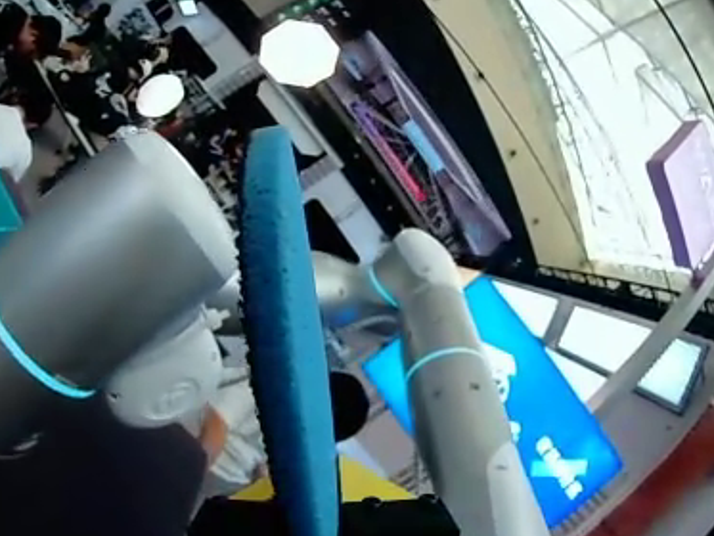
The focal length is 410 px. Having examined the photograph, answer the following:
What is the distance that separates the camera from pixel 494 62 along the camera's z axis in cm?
477.8

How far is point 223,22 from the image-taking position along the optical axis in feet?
18.565

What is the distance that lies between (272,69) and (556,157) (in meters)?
3.895

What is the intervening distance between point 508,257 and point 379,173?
2.488 metres

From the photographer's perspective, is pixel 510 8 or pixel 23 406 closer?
pixel 23 406

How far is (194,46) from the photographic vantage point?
554.7 cm

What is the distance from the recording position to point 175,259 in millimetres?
165

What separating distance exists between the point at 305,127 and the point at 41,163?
451.3 centimetres

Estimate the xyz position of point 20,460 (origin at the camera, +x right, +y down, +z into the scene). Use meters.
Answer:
(-0.489, 0.271, 0.385)

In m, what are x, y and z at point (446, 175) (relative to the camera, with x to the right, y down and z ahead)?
(1.437, -1.486, 6.239)

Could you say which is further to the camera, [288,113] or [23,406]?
[288,113]

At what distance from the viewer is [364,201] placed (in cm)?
669.5

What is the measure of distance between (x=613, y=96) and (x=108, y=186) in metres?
5.043

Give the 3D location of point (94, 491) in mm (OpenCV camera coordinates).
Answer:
(-434, 365, 493)

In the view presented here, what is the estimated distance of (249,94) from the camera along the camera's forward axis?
5.949 metres

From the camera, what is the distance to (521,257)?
6.223 m

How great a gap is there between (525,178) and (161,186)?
6.138m

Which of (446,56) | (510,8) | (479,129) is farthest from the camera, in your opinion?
(479,129)

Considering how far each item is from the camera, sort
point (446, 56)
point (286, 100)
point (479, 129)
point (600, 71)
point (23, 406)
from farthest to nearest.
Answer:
point (286, 100), point (479, 129), point (446, 56), point (600, 71), point (23, 406)

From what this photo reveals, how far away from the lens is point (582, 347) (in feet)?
10.125

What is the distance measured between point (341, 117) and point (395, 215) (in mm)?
1835

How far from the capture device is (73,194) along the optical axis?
0.495ft
